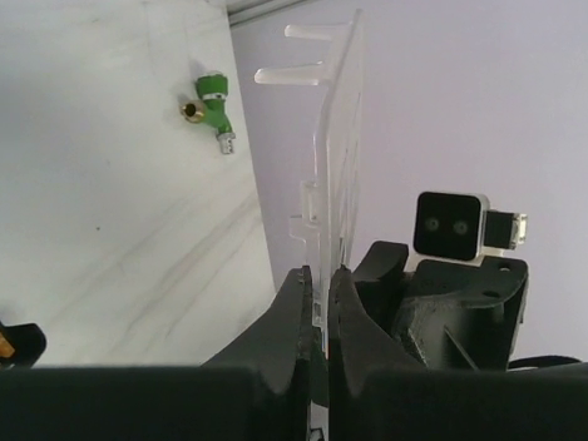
### Give the depth of the spot at x=35, y=357 relative to the camera. (in inches) Round it.
11 inches

### Give the depth of the spot at x=277, y=150 relative to the camera. (in inches) Round it.
31 inches

### Give the depth of the spot at x=394, y=269 relative to the camera. (in inches) Round it.
10 inches

